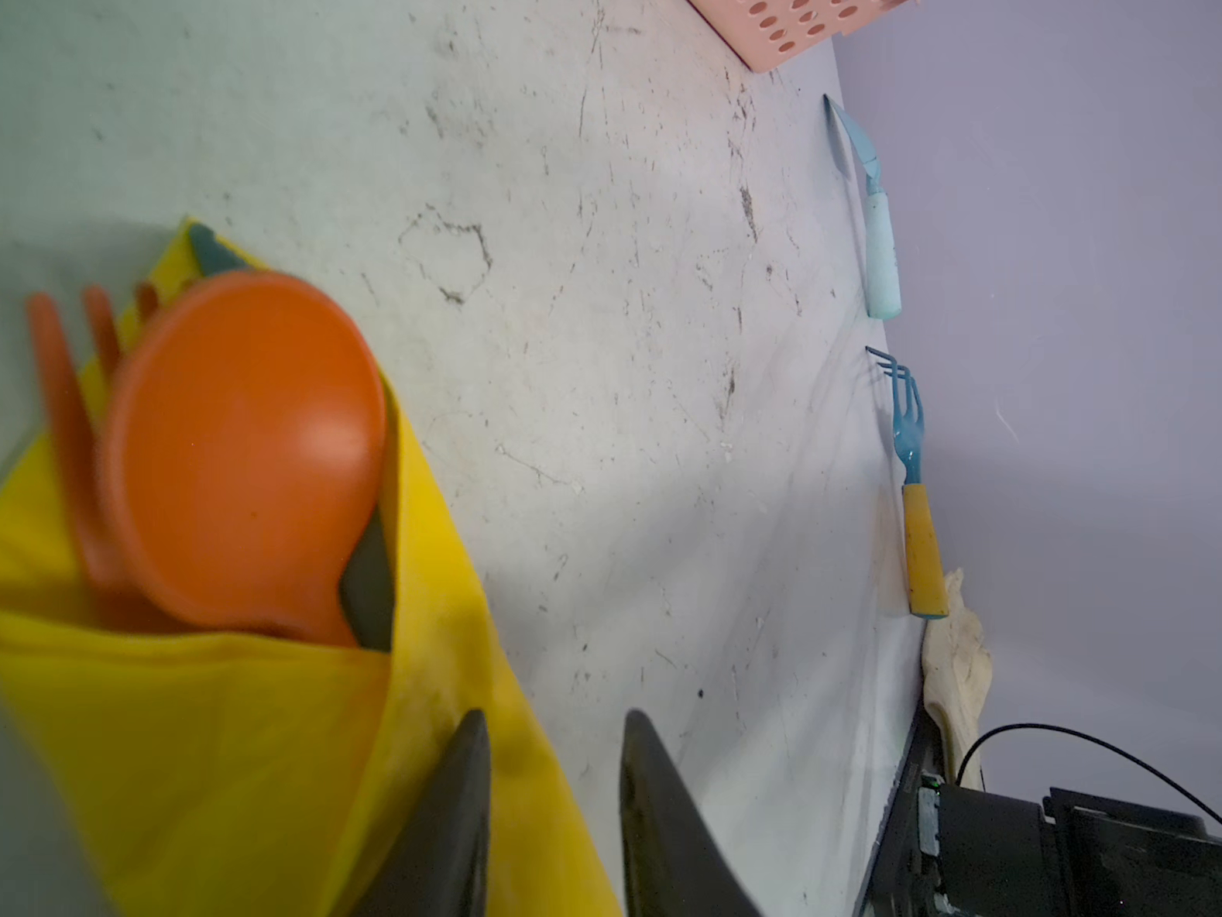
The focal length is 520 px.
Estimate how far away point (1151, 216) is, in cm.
45.8
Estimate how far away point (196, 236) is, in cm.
7.9
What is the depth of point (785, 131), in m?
0.35
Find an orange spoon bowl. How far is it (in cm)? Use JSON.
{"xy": [245, 434], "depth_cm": 6.5}
